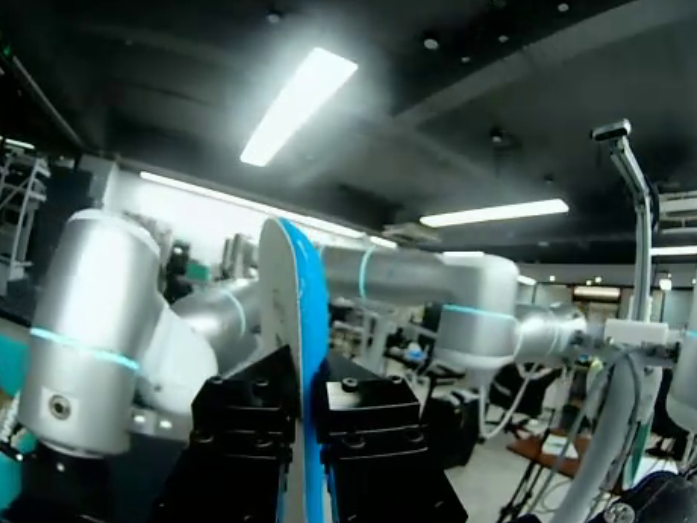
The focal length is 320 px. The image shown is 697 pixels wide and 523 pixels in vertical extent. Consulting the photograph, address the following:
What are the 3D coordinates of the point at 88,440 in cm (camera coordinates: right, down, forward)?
(-16.5, 12.7, 13.6)

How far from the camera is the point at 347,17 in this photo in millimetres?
1755

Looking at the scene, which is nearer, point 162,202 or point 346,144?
point 346,144

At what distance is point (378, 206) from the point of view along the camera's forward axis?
5.27 m

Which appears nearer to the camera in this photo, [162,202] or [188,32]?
[188,32]

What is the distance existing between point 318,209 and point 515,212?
9.528 feet

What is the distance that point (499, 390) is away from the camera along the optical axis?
243.2cm

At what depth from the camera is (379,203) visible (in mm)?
5043

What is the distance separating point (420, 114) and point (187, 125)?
9.255 ft

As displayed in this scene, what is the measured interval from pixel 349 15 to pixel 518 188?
2.97 metres

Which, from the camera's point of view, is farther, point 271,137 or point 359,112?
point 359,112

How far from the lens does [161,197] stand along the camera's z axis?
4.39m

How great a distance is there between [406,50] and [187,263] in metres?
3.99

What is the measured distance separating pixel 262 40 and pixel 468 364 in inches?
102.17

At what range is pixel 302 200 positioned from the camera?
191.44 inches

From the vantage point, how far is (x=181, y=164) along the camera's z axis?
4146 mm

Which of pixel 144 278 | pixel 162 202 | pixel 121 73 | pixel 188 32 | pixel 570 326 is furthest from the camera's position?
pixel 162 202

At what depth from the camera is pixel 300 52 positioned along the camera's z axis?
2144 mm

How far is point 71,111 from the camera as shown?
111.12 inches

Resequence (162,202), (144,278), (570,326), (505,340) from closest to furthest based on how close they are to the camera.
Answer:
(144,278)
(505,340)
(570,326)
(162,202)

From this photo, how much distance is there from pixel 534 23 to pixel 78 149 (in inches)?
235.64

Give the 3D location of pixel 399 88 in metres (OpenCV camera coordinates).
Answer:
(0.476, -1.457, 2.443)

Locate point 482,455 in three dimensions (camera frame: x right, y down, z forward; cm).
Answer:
(117.1, 162.3, 216.1)
